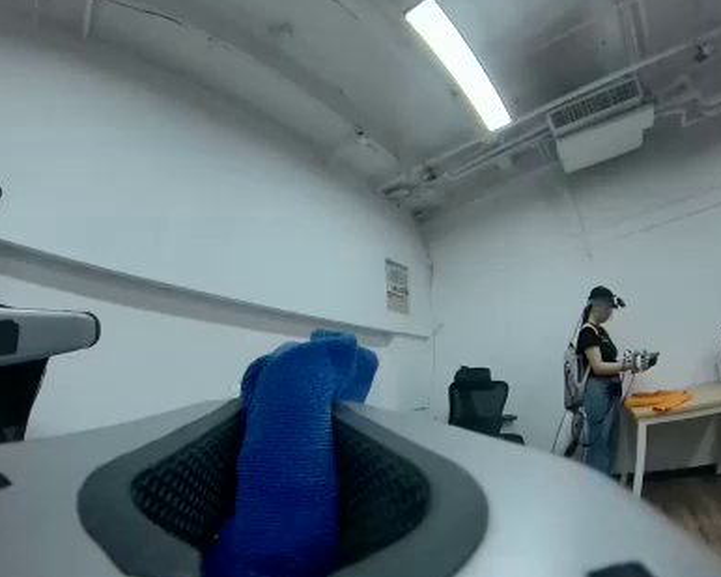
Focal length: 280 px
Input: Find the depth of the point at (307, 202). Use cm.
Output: Approximately 223 centimeters
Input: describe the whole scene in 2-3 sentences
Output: The room has white walls, exposed pipes and a bright ceiling light, with an air conditioning unit up on the right. A blue fabric item sticks up in the foreground amid grey and black hardware. Further back there's a black office chair and a person in a cap and backpack next to a table with orange fabric on it.
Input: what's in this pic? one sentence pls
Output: A wrist or gripper camera view of a white-walled room, with blue fabric between dark textured surfaces up close and a person standing by a table on the right.
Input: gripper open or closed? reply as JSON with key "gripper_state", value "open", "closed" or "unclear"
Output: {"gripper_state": "unclear"}
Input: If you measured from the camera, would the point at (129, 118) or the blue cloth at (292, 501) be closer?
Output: The blue cloth at (292, 501)
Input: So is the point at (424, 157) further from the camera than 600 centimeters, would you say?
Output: No
